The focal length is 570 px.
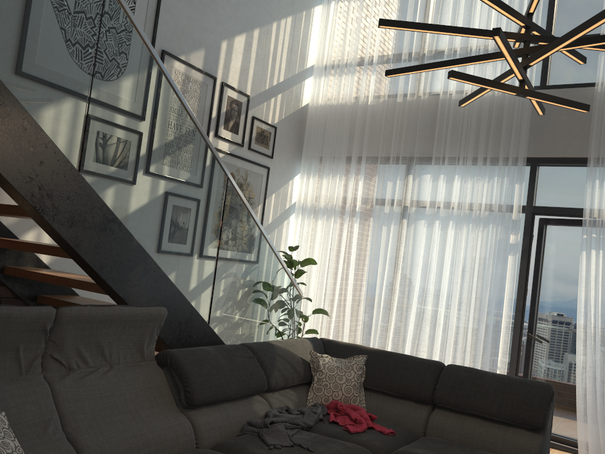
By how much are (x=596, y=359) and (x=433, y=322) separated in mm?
1354

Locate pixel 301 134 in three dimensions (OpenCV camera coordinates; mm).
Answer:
(-8, -1025, 6308)

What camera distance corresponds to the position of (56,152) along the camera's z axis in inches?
96.1

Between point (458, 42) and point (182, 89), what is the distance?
8.68 feet

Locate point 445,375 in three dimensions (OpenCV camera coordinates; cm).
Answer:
(90, 93, 357)

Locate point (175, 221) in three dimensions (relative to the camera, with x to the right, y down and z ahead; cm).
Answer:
(-70, -3, 314)

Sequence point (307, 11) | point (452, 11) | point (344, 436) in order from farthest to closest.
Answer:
point (307, 11), point (452, 11), point (344, 436)

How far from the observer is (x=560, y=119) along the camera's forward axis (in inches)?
199

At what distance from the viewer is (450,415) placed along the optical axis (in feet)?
11.3

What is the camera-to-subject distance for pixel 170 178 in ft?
10.1

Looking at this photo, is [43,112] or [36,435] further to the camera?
[43,112]

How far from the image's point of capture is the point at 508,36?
6.86 feet

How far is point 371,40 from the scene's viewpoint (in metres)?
5.92

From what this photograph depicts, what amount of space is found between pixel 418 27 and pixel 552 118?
3492 millimetres

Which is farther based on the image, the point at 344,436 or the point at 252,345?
the point at 252,345

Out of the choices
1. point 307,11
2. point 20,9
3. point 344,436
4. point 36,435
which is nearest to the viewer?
point 36,435

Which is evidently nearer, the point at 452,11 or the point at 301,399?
the point at 301,399

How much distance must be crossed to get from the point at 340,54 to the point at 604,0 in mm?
2494

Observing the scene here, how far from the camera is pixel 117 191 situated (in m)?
2.79

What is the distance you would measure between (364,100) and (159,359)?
384cm

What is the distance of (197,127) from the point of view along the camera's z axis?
10.6ft

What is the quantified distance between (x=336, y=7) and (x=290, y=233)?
98.3 inches

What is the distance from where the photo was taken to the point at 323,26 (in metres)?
6.28
